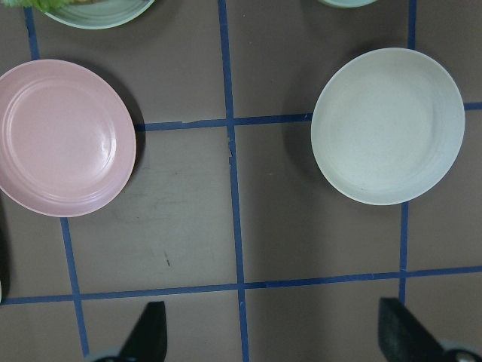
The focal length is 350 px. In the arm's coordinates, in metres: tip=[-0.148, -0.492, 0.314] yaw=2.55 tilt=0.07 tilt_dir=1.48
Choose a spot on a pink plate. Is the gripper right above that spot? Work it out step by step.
Pink plate: pixel (68, 136)
Spot straight below the gripper: (245, 183)
Gap right in the picture ≈ -0.235 m
Gap up in the picture ≈ 0.071 m
Picture right, in the arm's axes = (cos(yaw), sin(yaw)) = (cos(2.55), sin(2.55)) = (-0.830, 0.558)
Picture up, in the arm's axes = (-sin(yaw), cos(yaw)) = (-0.558, -0.830)
Move = gap right × picture right + gap up × picture up = -0.235 × (-0.830, 0.558) + 0.071 × (-0.558, -0.830) = (0.155, -0.190) m
Goal = tip + move = (-0.148, -0.492) + (0.155, -0.190) = (0.007, -0.682) m
Length of the move = √(0.155² + (-0.190)²) = 0.245 m
Lined up (within 0.02 m)? 0.245 ≥ 0.02, so no
